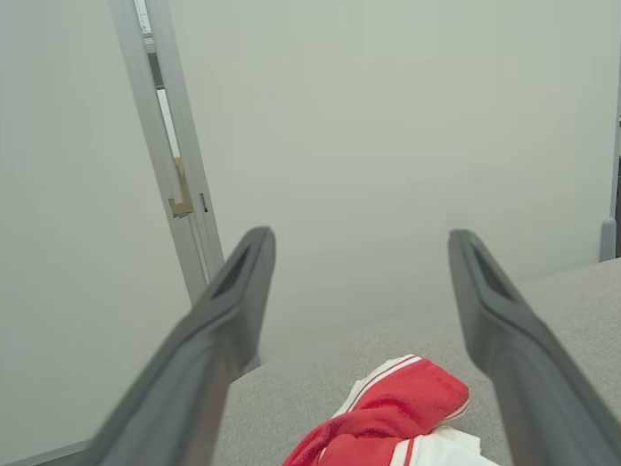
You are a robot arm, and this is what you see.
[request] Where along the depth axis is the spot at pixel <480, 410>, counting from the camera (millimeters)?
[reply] about 390 mm
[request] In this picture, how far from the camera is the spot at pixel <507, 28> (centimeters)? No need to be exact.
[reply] about 83 cm
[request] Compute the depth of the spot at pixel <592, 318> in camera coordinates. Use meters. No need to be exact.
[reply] about 0.47 m
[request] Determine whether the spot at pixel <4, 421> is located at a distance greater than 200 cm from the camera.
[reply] no
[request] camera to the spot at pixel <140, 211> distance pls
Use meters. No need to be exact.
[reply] about 0.79 m
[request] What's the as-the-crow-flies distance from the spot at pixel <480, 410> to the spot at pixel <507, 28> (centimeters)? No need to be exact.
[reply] about 77 cm
